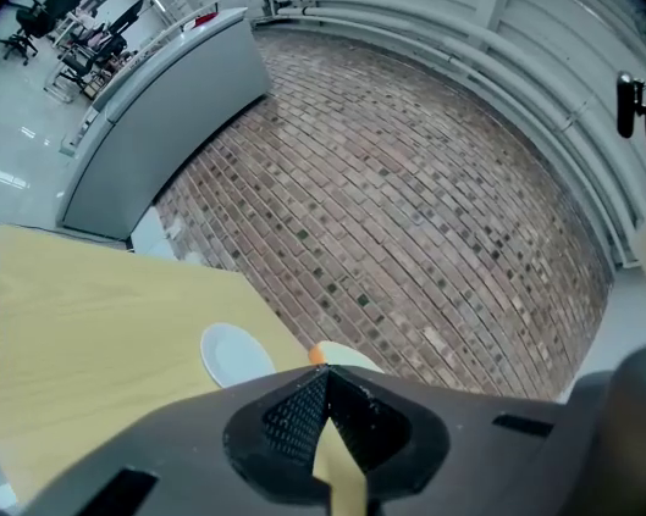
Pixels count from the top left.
[request] which is nearer, the plate at 235,356 or the point at 221,253
Reply in plain English.
[reply] the plate at 235,356
[request] which is nearer, the point at 280,144 or the point at 368,301
Reply in plain English.
[reply] the point at 368,301
[request] which is nearer, the point at 274,129 or the point at 301,222
Reply in plain English.
[reply] the point at 301,222
[request] Range to the point at 495,298? Reply in plain English.
[reply] Roughly 24.7 inches from the viewpoint.
